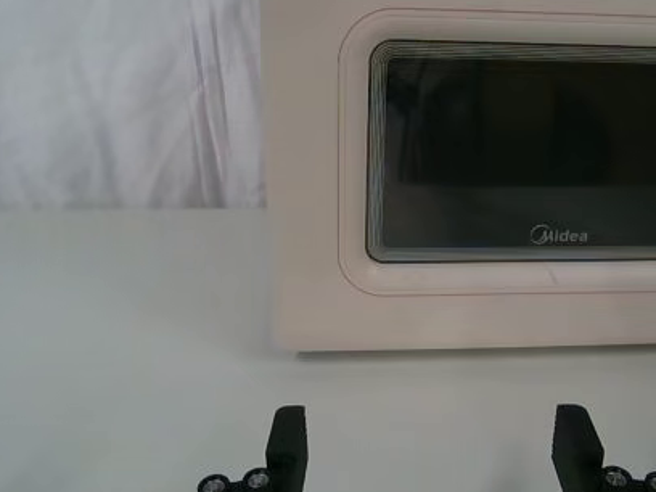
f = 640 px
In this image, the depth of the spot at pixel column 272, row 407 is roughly 14 inches.
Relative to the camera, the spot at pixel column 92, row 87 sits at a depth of 26 inches.
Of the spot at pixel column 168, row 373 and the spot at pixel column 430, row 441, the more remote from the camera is the spot at pixel column 168, row 373.
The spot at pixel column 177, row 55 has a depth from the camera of 25 inches.
